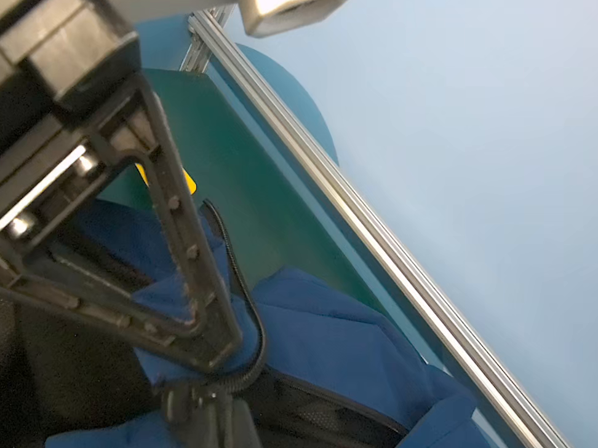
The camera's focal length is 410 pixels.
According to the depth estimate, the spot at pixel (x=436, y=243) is 23.4 inches from the camera.
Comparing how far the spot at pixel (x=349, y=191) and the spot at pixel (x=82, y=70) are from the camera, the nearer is the spot at pixel (x=82, y=70).
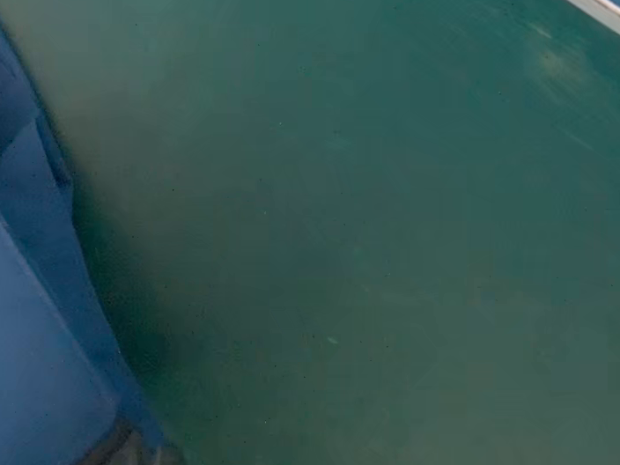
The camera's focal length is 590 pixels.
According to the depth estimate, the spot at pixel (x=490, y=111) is 9.5 inches from the camera.
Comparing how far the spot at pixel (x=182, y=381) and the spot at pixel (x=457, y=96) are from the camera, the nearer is the spot at pixel (x=182, y=381).
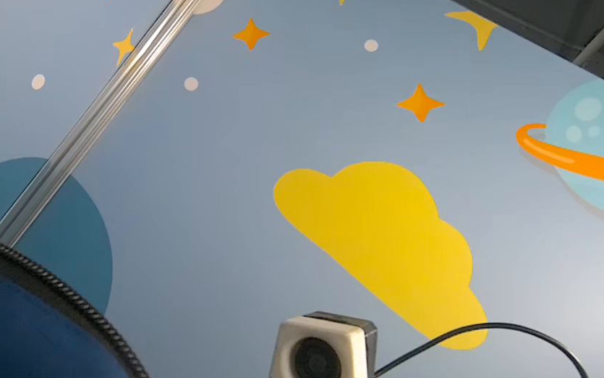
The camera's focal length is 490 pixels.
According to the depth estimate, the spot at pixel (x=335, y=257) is 29.0 inches from the camera.
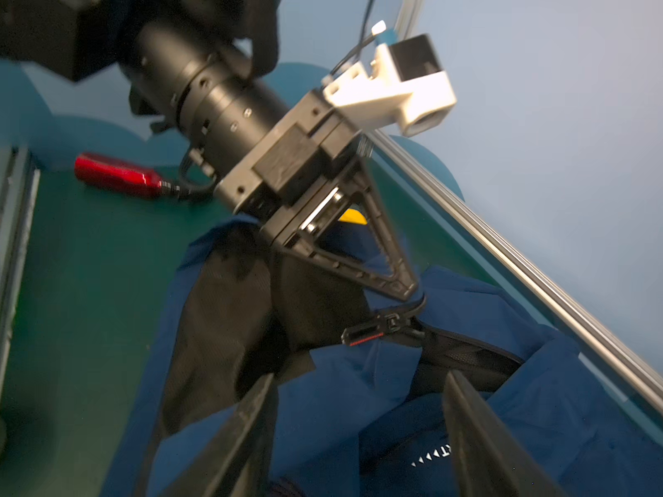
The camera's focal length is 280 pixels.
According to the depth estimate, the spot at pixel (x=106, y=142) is 20.7 inches from the camera.
